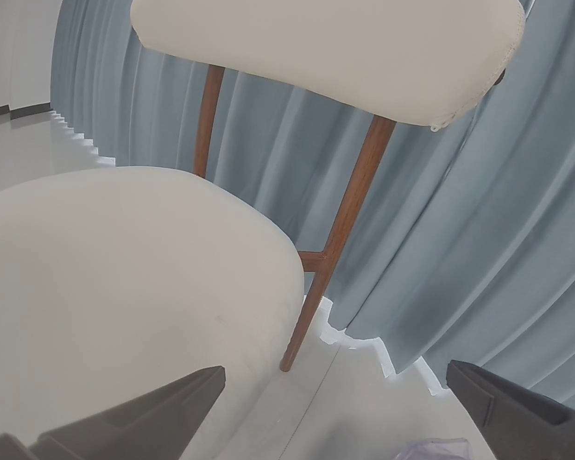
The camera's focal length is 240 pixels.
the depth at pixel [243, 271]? The distance from the camera to pixel [243, 271] is 24.3 centimeters.
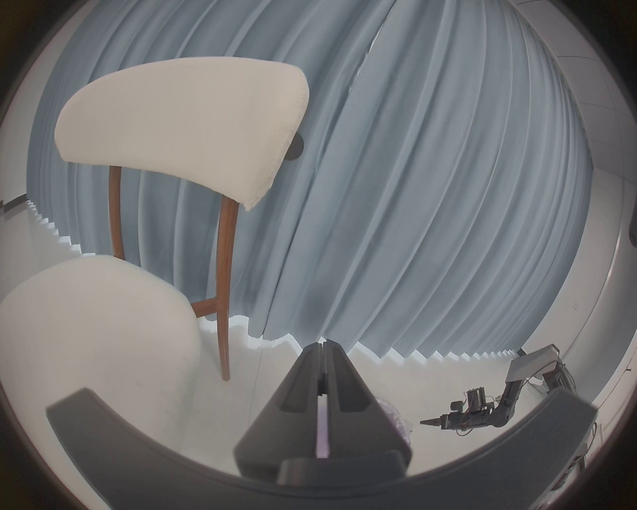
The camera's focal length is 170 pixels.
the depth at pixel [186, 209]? The distance from the camera to pixel [186, 209] is 44.3 centimeters.
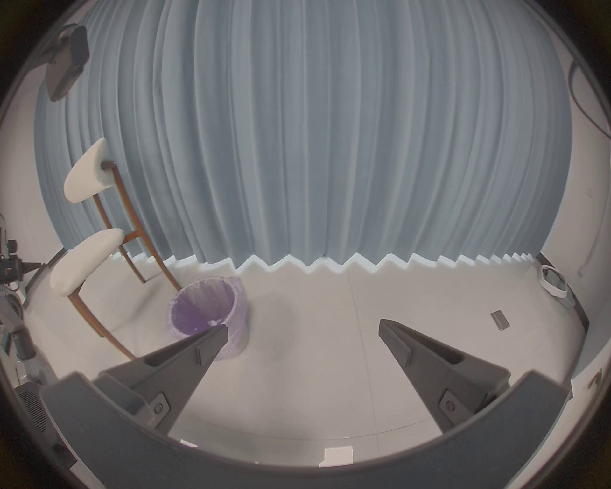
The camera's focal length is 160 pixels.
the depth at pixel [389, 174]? The distance from the camera to pixel [389, 174] is 58.0 centimeters.
